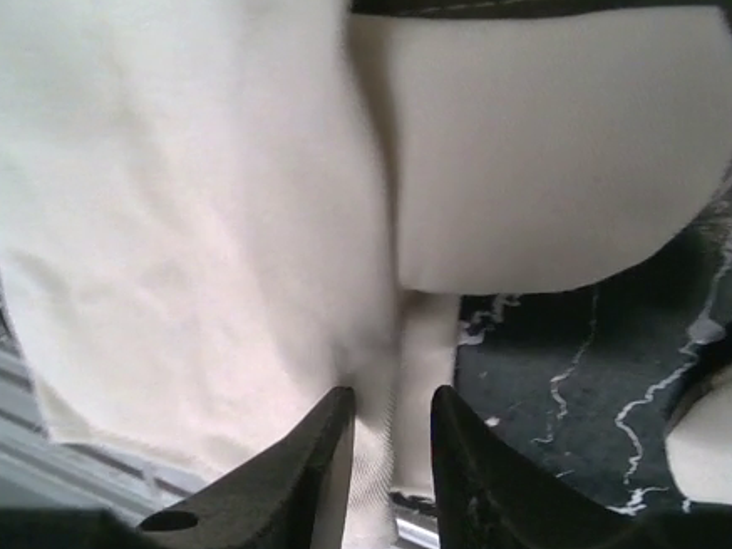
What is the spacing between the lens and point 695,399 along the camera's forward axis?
0.130 metres

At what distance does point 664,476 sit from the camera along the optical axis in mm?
156

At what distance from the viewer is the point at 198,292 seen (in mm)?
159

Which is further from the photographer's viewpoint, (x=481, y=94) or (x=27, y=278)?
(x=27, y=278)

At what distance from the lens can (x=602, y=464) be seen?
16.3 cm

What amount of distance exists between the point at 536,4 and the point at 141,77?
0.257 ft

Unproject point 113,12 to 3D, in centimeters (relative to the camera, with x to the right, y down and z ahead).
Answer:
(-4.8, -5.0, 13.1)

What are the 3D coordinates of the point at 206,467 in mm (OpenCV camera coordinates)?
(-47, 58, 196)

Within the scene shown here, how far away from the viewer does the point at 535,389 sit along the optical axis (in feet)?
0.516

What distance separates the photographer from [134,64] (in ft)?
0.440

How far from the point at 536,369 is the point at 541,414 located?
0.015 meters

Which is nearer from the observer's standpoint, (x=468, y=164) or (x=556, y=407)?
(x=468, y=164)

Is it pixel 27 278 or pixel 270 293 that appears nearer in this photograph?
pixel 270 293

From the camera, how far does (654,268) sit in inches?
5.05

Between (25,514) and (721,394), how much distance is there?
0.128 m

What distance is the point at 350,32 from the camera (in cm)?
10.2

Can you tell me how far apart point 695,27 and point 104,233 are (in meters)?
0.130

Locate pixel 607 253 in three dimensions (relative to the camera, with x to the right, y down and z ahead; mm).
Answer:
(39, -3, 104)

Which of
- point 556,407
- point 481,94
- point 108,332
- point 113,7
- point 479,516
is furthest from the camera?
point 108,332

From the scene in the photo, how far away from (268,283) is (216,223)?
17 mm

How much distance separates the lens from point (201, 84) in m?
0.126

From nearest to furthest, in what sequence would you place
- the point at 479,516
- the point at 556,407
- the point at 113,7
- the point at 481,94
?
1. the point at 479,516
2. the point at 481,94
3. the point at 113,7
4. the point at 556,407
